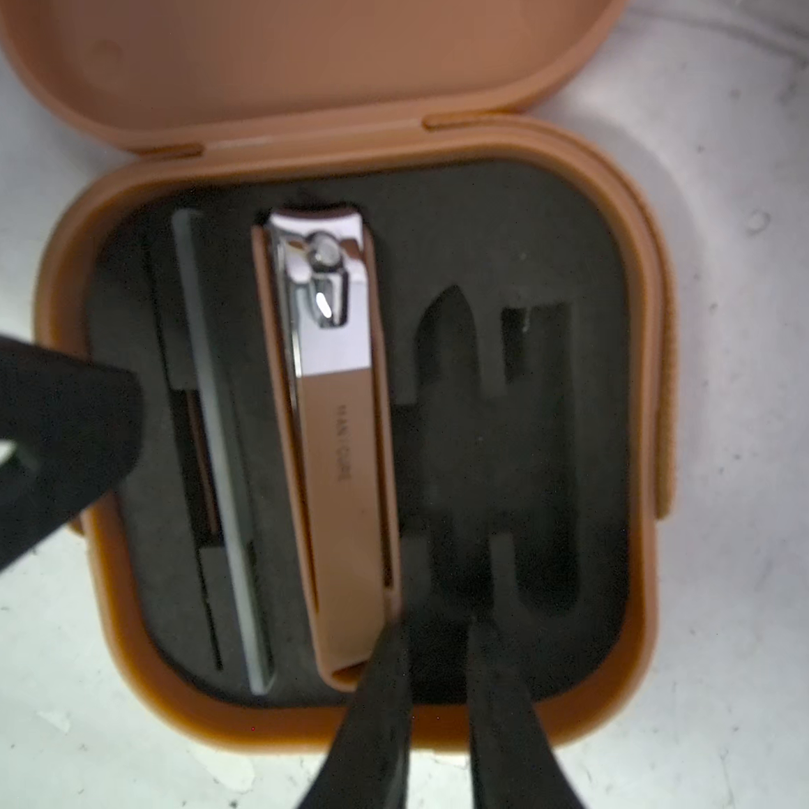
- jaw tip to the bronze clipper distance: 0.05 m
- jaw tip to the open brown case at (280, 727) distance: 0.04 m
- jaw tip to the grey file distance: 0.06 m
